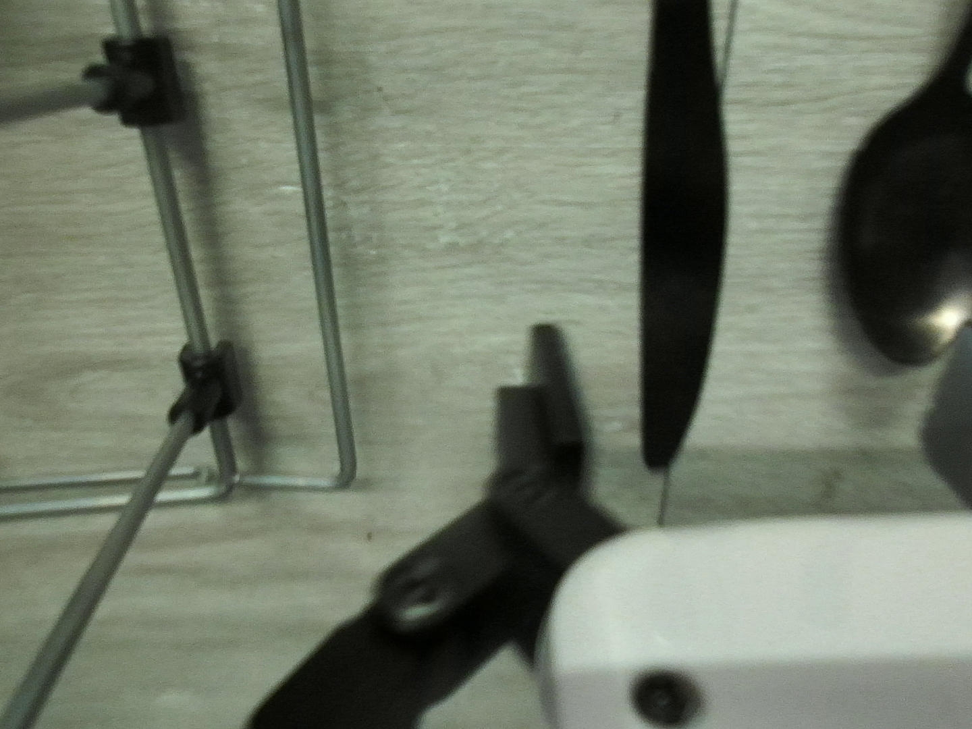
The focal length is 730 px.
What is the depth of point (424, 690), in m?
0.097
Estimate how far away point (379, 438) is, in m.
0.200
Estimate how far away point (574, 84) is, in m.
0.162
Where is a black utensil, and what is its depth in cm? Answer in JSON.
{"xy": [930, 178], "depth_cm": 16.7}
